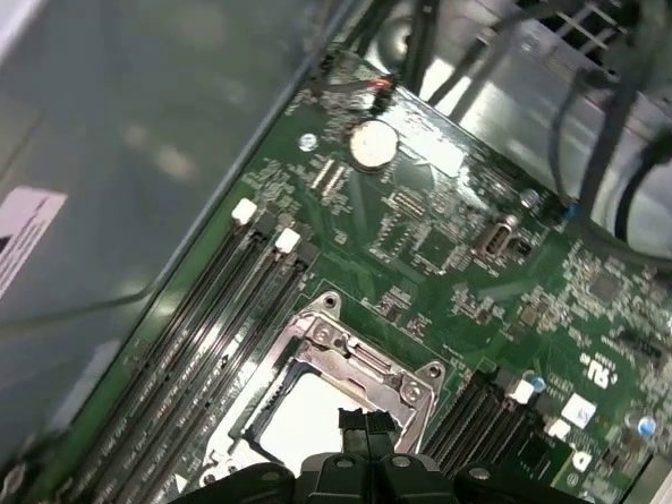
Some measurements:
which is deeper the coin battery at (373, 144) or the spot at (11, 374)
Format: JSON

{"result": "coin battery at (373, 144)"}

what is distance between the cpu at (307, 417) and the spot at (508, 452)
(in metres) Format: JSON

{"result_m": 0.090}

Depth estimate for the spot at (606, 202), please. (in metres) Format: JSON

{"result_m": 0.215}

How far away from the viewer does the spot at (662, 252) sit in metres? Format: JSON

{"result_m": 0.217}

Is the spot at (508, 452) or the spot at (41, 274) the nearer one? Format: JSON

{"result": "spot at (41, 274)"}

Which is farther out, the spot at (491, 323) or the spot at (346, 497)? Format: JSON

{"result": "spot at (491, 323)"}

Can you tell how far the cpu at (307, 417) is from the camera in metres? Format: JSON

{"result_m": 0.189}

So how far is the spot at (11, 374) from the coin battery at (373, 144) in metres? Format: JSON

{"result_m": 0.148}

